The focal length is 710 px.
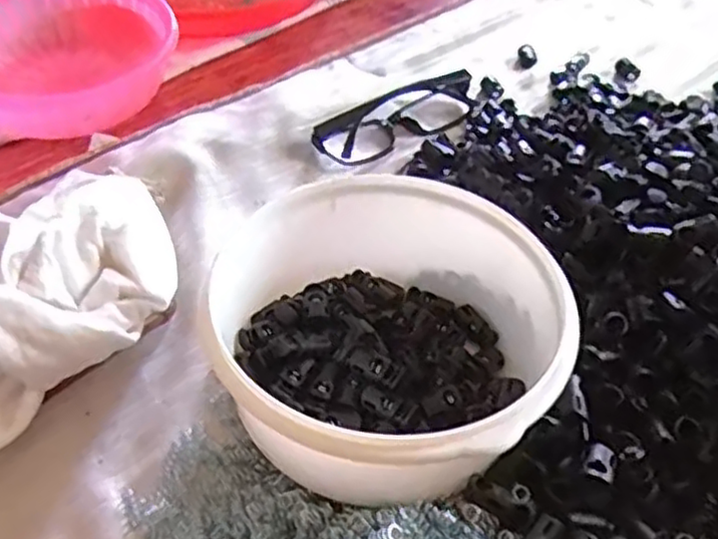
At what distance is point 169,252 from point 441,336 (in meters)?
0.169

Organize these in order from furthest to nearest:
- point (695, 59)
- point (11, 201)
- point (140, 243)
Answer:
point (695, 59)
point (11, 201)
point (140, 243)

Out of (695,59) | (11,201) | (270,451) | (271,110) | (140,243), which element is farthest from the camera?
(695,59)

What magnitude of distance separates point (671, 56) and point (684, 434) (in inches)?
16.30

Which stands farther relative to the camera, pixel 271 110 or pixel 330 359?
pixel 271 110

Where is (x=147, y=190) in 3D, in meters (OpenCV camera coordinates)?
(-0.136, -0.051, 0.444)

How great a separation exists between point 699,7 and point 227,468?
2.010 feet

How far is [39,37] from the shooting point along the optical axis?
23.36 inches

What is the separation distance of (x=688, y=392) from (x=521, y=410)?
0.284 feet

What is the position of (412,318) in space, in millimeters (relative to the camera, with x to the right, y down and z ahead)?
(28, 27, 388)

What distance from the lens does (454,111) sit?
549 mm

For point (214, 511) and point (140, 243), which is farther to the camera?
point (140, 243)

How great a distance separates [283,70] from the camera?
1.942 feet

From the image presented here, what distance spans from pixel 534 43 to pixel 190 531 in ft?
1.617

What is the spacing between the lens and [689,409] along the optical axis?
31.7 cm

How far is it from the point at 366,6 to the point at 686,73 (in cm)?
27.9

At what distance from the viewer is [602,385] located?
1.075 ft

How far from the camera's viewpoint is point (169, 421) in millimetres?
359

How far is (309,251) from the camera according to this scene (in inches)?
15.21

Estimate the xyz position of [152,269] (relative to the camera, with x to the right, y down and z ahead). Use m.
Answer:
(-0.116, 0.000, 0.388)

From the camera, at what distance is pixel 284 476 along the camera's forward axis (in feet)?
1.102

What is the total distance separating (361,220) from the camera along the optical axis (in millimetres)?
390
